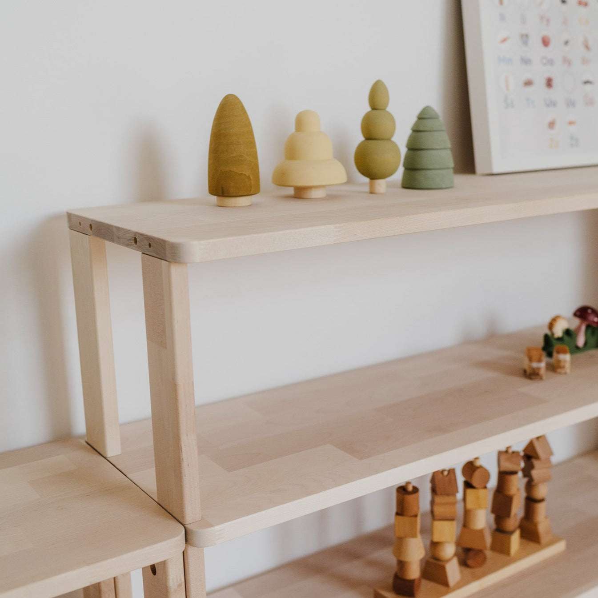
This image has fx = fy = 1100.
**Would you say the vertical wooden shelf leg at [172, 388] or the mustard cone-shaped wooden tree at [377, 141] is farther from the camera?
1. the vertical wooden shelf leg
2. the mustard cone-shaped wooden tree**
2

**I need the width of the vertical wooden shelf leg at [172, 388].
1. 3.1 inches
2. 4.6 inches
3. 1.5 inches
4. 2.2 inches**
3

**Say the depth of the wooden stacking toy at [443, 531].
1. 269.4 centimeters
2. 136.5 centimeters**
2

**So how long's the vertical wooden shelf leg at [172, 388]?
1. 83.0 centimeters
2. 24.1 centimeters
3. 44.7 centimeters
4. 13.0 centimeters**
2

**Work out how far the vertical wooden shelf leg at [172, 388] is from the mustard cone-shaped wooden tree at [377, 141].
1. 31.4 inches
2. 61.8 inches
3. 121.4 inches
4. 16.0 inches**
4

